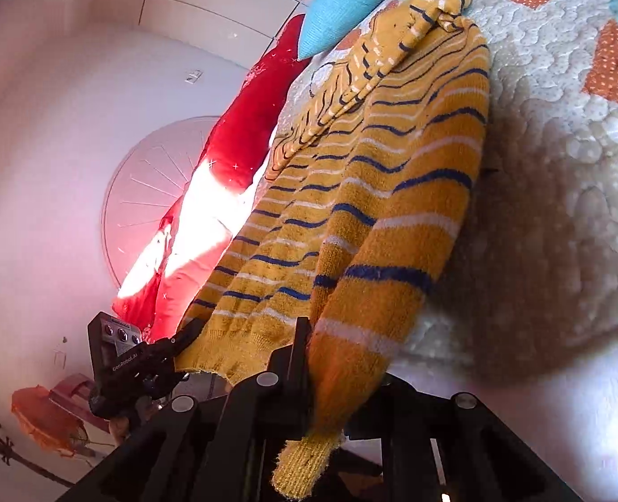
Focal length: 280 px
Looking at this photo, what's the depth of point (135, 199)?
A. 2771 mm B. 1362 mm
Answer:
B
Of point (172, 255) and point (289, 77), which lies nearer to the camera?
A. point (289, 77) B. point (172, 255)
Answer:
B
quick check: point (306, 17) or point (117, 170) closer to cam?
A. point (117, 170) B. point (306, 17)
Answer:
B
what depth is point (354, 404) at
A. 34 mm B. 74 mm
Answer:
B
camera to point (430, 386) distance pls
A. 167 mm B. 119 mm C. 84 mm
Answer:
B
